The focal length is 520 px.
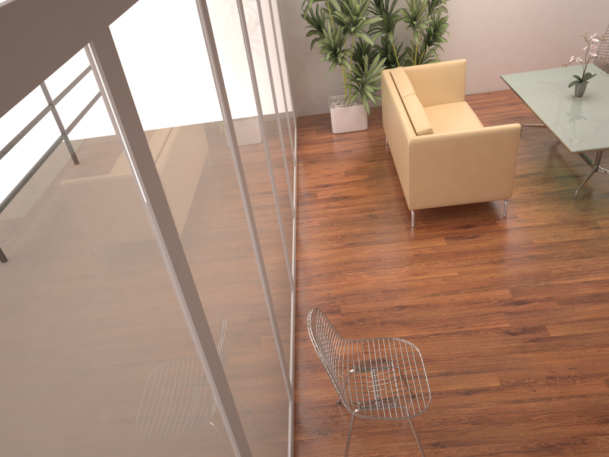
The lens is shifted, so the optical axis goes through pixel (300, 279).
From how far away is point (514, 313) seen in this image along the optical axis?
358 cm

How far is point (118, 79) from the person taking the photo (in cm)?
99

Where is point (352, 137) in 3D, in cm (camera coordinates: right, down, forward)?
(61, -166, 615)

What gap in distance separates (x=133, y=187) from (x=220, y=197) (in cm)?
77

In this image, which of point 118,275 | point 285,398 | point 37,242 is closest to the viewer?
point 37,242

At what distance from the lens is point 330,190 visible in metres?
5.24

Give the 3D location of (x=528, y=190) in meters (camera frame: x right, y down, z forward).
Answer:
(2.07, -0.81, 4.76)

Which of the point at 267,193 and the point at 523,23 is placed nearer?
the point at 267,193

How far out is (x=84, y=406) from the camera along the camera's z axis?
0.76 m

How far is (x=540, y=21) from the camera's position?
20.2ft

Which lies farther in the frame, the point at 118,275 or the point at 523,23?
the point at 523,23

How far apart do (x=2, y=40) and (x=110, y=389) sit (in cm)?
51

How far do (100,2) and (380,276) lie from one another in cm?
331

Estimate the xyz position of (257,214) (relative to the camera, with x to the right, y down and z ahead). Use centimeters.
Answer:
(-21, -32, 257)

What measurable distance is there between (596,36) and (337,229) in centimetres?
433

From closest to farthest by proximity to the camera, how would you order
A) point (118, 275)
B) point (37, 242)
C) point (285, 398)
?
point (37, 242)
point (118, 275)
point (285, 398)

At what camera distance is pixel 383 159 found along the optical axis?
562cm

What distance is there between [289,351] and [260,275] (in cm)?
99

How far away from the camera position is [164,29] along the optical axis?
4.42 feet

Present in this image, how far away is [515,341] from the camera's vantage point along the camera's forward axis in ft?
11.1

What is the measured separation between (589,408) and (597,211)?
83.1 inches

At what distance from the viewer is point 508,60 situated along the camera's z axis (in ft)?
21.1

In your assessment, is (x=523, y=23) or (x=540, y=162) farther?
(x=523, y=23)
